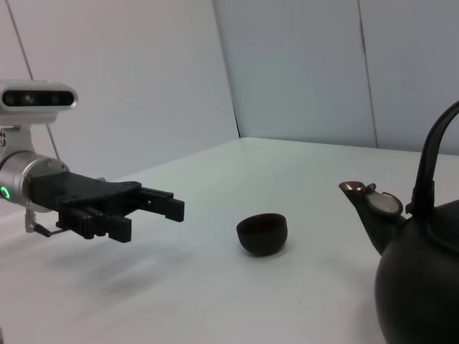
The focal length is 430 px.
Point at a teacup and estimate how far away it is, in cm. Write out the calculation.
Position in the image: (262, 232)
Edge pixels: (239, 239), (287, 231)
Span in pixels = sqrt((287 - 239)^2 + (239 - 231)^2) = 49 px
Physical span: about 4.8 cm
Depth = focal length * physical span / span in pixels = 430 * 4.8 / 49 = 42.1 cm
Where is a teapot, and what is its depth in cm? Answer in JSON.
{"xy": [419, 287], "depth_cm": 20.6}
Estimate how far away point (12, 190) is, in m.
0.440
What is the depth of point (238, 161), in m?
0.823
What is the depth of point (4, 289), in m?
0.479
